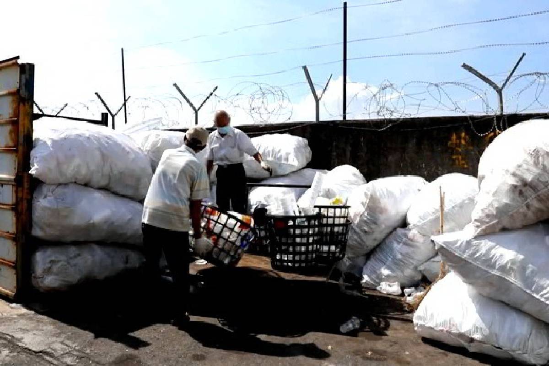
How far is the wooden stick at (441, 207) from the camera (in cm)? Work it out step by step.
Opposite edges: (441, 187), (441, 234)
True size ≈ 34.8 cm
Size in pixels = 234 - 187 = 47 px
Focal length ≈ 480 px
Distance from the camera = focal length × true size / size in pixels = 480 × 34.8 / 47 = 355.4 cm
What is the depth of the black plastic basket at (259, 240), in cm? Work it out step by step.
Opposite edges: (258, 225), (258, 255)
True size ≈ 22.7 cm
Size in pixels = 255 - 225 = 30 px
Distance from the camera = focal length × true size / size in pixels = 480 × 22.7 / 30 = 363.2 cm
